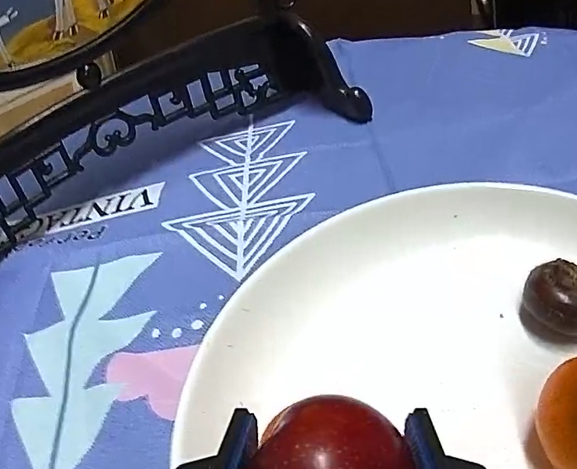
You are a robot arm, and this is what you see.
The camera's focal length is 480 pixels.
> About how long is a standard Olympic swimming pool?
A standard Olympic swimming pool is 50 metres long.
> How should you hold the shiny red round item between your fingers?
Gently, to avoid bruising it
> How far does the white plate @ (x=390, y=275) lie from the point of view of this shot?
Somewhere near 9.1 inches.
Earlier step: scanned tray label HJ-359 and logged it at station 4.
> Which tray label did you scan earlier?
HJ-359
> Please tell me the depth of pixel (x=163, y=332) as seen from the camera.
It's about 9.9 inches away.
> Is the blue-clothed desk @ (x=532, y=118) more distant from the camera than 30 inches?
No.
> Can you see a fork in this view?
No
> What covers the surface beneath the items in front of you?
A blue patterned cloth
